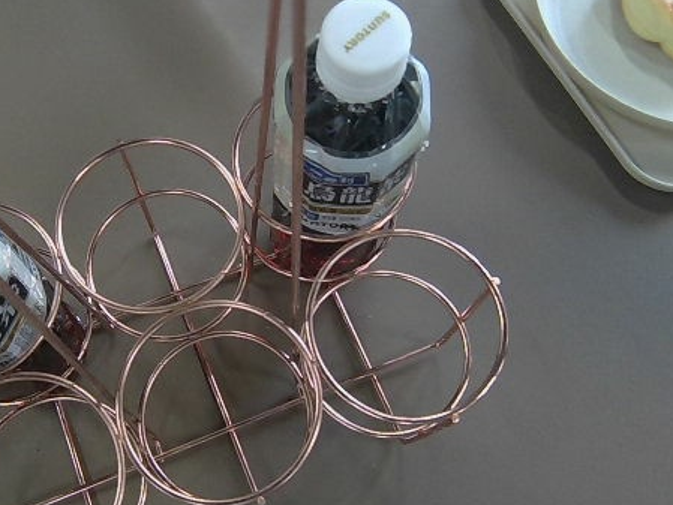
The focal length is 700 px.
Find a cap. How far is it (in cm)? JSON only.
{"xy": [364, 41], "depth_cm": 22.5}
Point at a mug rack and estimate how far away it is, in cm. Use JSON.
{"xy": [308, 342], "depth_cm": 30.3}
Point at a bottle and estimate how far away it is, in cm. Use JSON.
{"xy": [367, 90], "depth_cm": 23.3}
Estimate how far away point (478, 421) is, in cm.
39.9
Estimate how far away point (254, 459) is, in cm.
39.3
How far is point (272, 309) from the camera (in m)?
0.422
